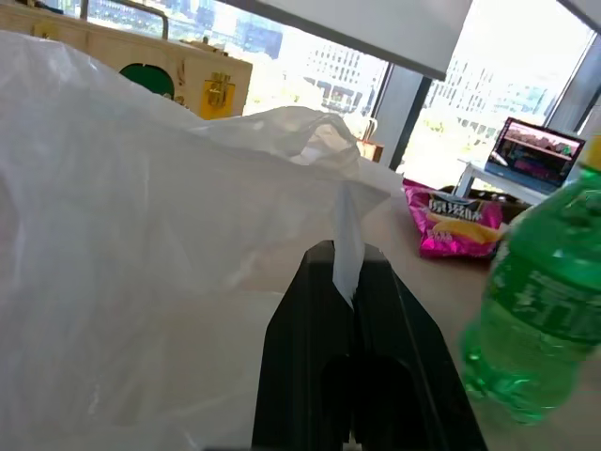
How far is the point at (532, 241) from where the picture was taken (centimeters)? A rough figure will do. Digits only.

20

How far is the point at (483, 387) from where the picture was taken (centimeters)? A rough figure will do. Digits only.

22

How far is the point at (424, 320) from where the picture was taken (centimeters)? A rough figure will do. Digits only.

7

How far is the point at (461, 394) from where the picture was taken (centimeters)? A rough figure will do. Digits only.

6

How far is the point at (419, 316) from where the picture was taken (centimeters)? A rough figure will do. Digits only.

7

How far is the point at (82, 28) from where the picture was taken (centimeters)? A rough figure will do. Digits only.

36

